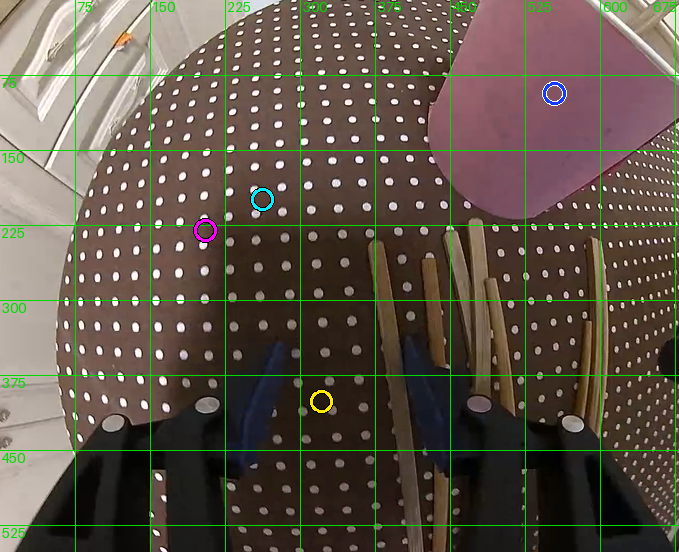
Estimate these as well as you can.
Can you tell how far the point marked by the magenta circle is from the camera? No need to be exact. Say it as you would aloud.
Thirteen centimetres.

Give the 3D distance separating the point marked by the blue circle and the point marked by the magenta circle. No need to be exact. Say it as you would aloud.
Fourteen centimetres.

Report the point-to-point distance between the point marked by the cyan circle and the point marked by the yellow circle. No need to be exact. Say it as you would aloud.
Nine centimetres.

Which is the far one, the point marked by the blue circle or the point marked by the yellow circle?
The point marked by the yellow circle.

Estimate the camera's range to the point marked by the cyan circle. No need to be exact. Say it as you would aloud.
Thirteen centimetres.

